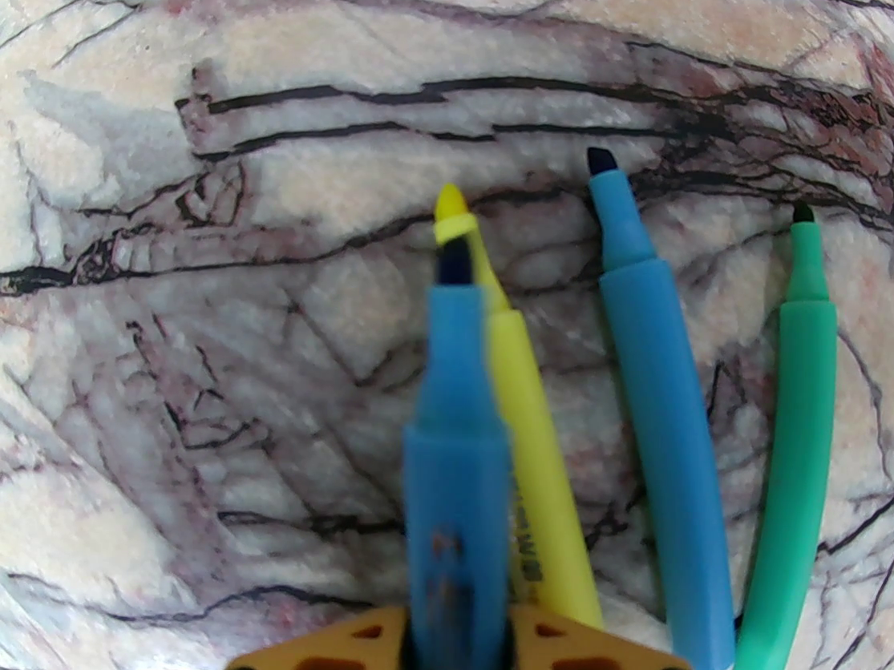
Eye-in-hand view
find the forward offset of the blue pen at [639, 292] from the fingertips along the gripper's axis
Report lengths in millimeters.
31 millimeters

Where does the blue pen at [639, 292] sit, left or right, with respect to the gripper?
right

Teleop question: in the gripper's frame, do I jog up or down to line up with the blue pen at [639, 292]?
up

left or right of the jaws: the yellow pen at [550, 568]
right

